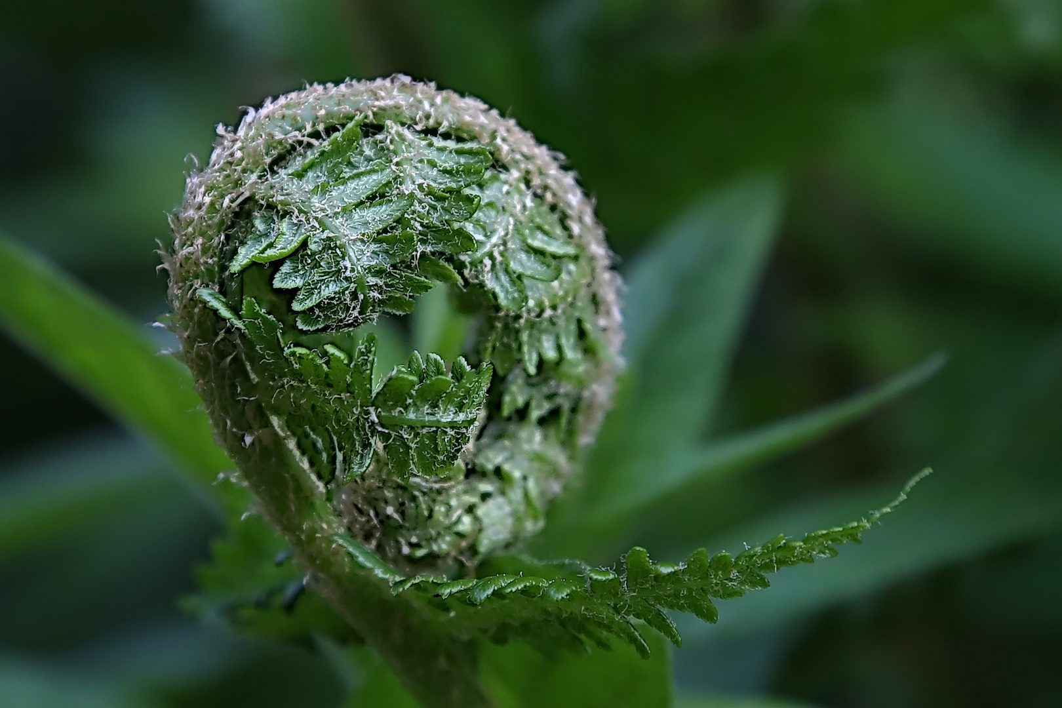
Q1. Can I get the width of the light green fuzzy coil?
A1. Approximately 41 mm.

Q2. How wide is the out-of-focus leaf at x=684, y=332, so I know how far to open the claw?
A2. Somewhere near 15 mm.

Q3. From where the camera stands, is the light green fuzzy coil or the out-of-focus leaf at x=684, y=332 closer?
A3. The light green fuzzy coil is in front.

